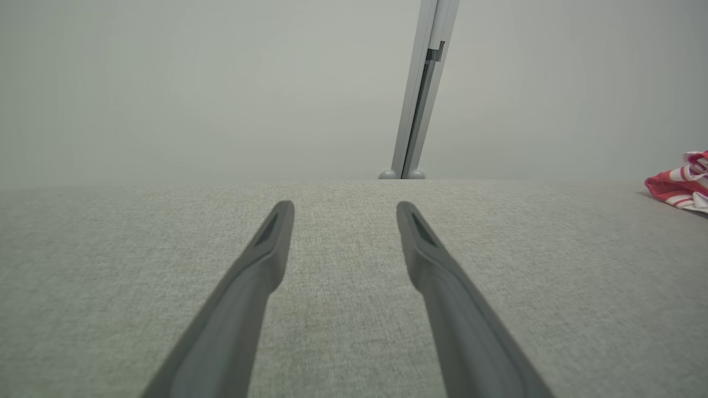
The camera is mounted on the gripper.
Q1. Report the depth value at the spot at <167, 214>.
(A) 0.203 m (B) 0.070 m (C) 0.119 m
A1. (A)

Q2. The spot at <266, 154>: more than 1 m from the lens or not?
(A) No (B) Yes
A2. (A)

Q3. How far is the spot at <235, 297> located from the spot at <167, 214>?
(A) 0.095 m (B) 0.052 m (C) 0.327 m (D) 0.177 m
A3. (D)

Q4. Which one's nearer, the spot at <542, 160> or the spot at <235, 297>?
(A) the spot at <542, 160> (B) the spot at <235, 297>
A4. (B)

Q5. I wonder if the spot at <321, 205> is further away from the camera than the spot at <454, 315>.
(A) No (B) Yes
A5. (B)

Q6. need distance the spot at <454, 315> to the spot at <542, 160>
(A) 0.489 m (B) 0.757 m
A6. (B)

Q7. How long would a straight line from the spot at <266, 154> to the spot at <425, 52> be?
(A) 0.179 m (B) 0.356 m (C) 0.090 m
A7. (B)

